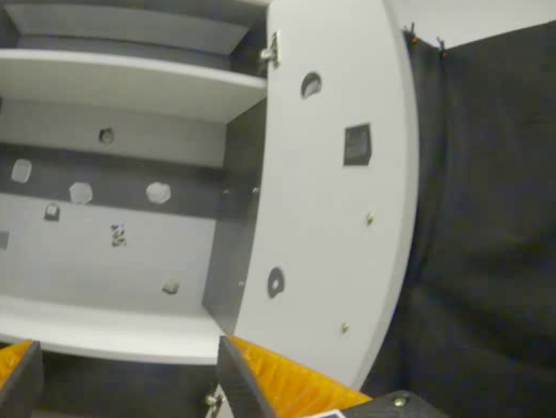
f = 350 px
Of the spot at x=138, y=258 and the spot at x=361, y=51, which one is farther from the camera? spot at x=138, y=258
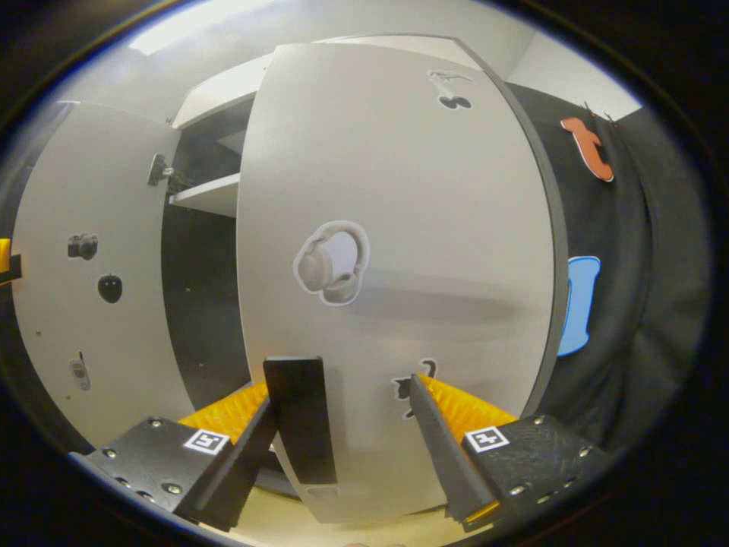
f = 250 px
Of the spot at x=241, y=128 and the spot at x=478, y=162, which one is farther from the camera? spot at x=241, y=128
